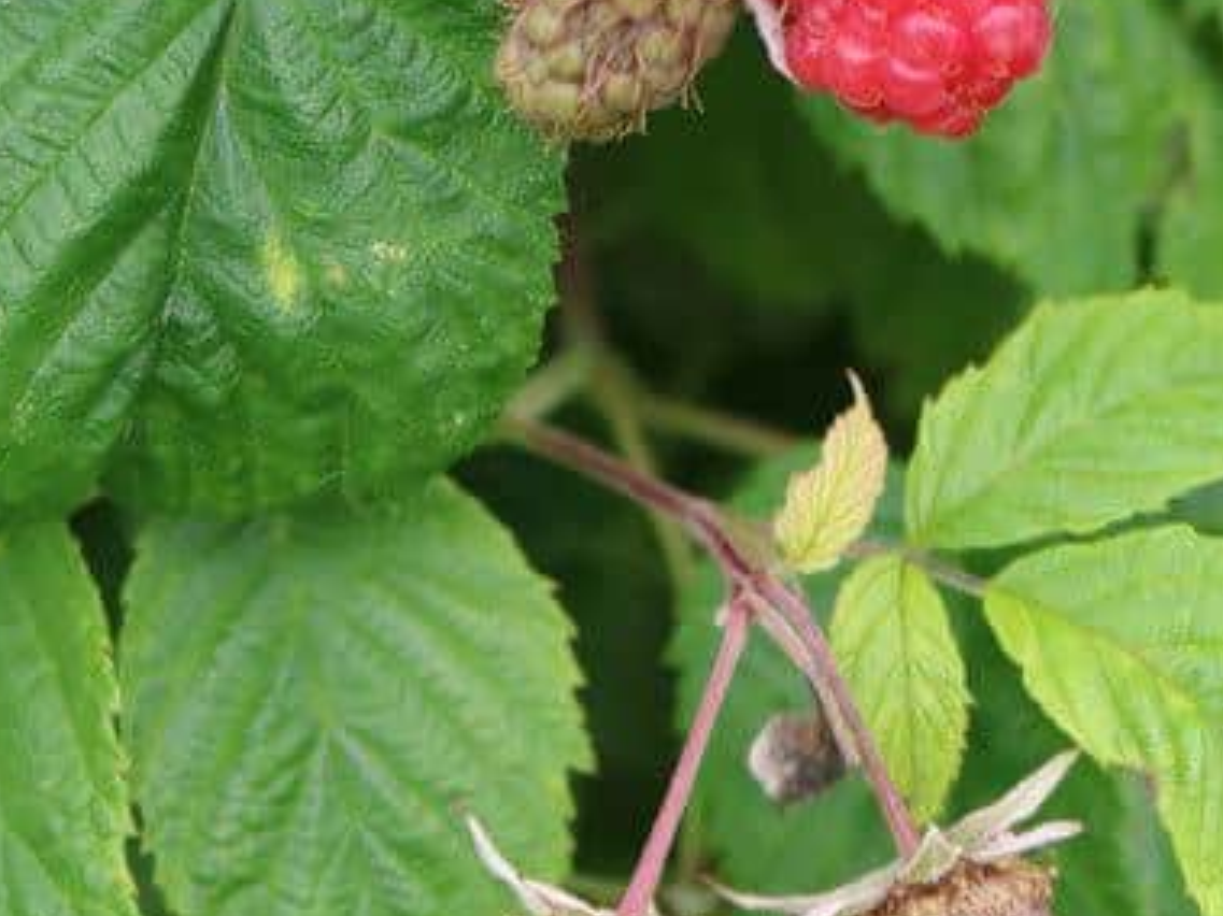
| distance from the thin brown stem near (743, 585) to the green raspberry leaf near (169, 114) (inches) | 1.7 |
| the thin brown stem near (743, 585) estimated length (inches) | 1.3 |
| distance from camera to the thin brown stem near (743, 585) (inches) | 10.4 |
